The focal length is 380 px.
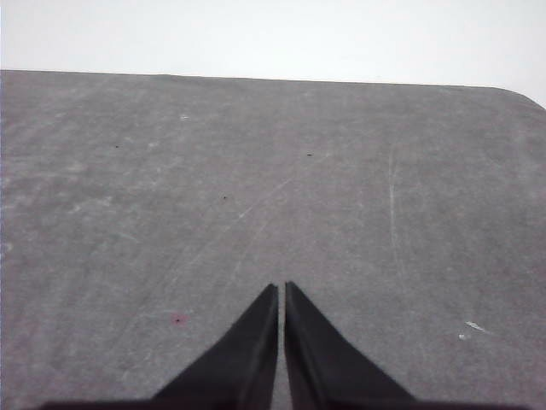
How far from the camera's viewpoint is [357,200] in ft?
1.226

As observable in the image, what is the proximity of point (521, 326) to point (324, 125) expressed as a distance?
1.126ft

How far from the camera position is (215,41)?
660 millimetres

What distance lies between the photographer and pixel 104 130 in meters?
0.487

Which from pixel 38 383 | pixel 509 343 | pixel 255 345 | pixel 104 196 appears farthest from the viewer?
pixel 104 196

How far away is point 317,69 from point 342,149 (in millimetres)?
273

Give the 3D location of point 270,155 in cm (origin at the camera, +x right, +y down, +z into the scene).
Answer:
(-1.2, -5.6, 44.6)

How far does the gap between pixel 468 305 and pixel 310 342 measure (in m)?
0.223

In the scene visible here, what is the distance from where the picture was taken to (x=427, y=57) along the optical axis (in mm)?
665

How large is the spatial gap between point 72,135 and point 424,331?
17.42 inches

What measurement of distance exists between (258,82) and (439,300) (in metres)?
0.511

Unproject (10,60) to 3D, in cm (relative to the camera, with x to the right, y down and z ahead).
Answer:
(-47.8, -25.5, 68.3)

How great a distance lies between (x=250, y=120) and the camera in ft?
1.748

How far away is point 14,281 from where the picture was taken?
0.273 metres

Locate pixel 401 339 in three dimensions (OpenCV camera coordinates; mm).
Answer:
(76, 85, 243)

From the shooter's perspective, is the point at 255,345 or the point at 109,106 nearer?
the point at 255,345

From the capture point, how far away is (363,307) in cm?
26.4

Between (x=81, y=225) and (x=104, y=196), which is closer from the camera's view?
(x=81, y=225)

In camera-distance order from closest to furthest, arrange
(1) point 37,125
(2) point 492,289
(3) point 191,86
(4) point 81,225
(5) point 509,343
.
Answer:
(5) point 509,343, (2) point 492,289, (4) point 81,225, (1) point 37,125, (3) point 191,86

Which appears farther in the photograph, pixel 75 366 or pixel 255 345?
pixel 75 366

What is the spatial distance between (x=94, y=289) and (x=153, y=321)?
0.054 m

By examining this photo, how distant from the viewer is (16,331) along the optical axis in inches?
9.38

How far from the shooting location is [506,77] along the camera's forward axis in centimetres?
67.7
